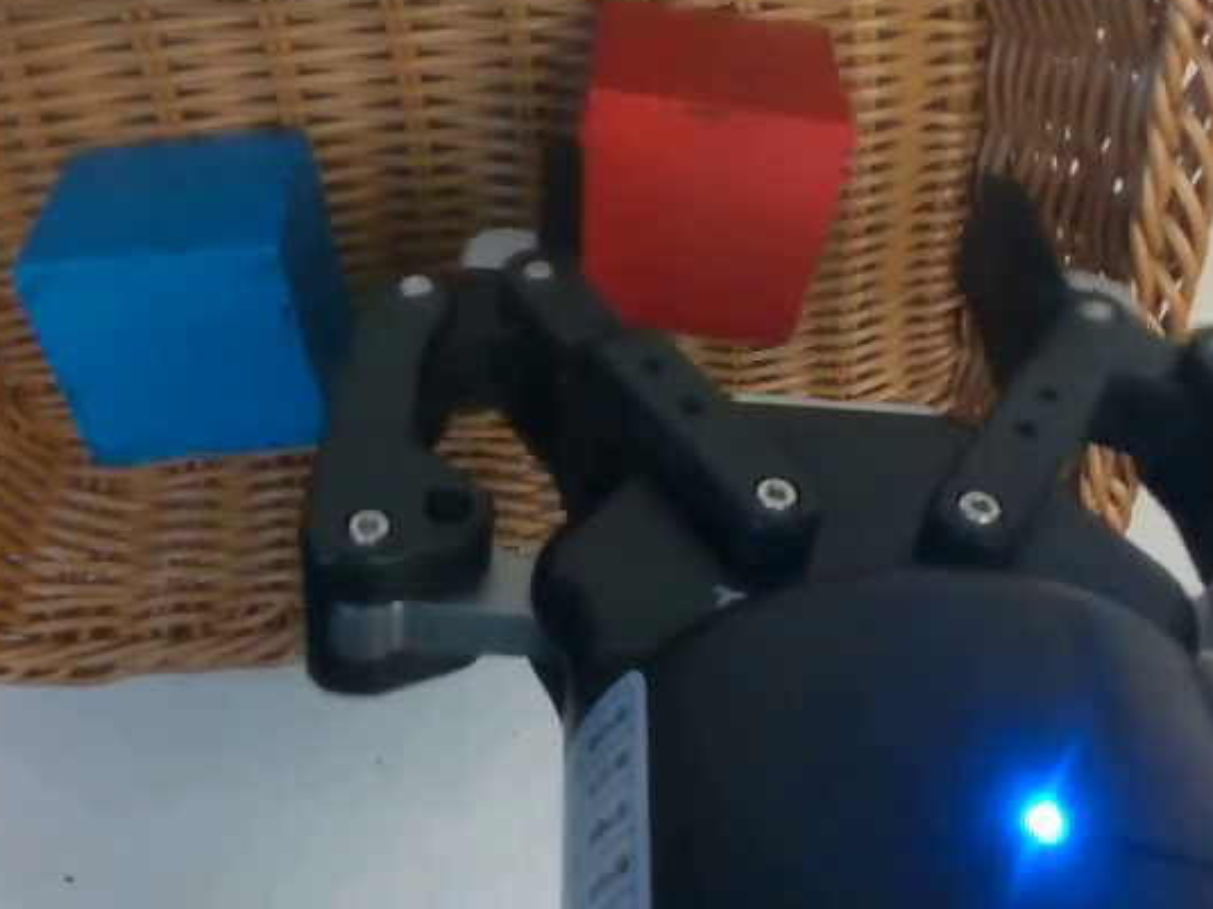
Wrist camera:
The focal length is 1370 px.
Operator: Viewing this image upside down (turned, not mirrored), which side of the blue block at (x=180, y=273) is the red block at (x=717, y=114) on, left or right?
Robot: left
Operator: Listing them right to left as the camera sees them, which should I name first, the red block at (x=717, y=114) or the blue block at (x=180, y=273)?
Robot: the red block
